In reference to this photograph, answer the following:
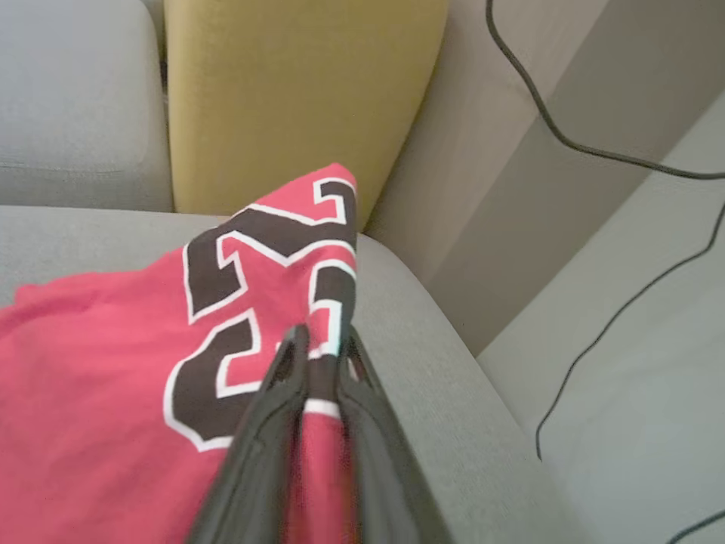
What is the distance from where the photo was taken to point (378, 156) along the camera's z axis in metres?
0.52

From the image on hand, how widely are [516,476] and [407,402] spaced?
0.314 ft

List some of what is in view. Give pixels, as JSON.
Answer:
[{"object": "garment", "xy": [80, 378]}]

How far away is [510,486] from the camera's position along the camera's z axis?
0.27 meters

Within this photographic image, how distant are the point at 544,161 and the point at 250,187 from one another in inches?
13.89

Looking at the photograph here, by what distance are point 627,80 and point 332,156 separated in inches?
12.32

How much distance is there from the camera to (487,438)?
30.1 centimetres

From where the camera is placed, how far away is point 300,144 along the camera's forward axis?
477 millimetres

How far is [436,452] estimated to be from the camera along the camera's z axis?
0.27 m

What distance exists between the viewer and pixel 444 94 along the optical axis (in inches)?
19.89

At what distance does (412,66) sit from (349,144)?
112 millimetres

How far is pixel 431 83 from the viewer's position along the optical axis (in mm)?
511

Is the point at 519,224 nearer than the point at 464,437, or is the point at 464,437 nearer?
the point at 464,437

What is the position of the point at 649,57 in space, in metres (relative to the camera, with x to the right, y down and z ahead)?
(0.264, -0.199, 0.382)

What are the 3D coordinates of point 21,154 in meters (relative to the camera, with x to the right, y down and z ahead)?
(-0.387, -0.137, 0.381)

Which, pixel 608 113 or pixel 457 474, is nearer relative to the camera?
pixel 457 474

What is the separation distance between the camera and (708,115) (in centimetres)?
43.4
